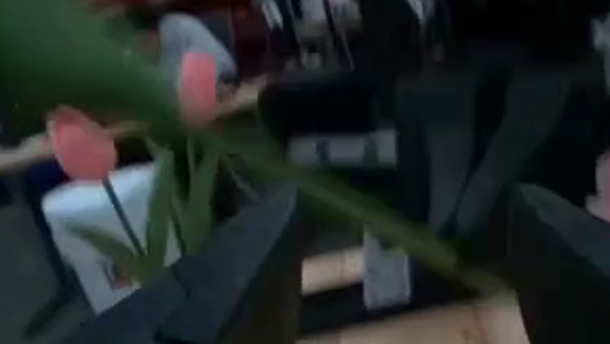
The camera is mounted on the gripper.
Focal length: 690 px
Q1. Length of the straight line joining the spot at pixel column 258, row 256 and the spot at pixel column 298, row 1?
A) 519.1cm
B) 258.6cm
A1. B

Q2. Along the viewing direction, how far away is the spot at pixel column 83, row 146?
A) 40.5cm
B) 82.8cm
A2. A

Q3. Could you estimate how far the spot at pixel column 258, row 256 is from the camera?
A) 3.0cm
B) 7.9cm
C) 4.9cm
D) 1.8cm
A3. B

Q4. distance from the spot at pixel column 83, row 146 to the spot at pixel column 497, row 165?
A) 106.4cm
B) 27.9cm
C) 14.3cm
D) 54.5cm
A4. B

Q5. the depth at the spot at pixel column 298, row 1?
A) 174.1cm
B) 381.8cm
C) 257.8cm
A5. C

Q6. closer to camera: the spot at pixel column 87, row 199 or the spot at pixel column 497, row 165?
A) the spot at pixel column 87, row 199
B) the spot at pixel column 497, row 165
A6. B

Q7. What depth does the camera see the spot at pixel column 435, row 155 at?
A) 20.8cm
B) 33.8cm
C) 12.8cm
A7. A

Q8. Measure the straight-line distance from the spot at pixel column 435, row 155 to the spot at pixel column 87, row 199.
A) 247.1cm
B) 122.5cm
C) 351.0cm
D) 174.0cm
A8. A

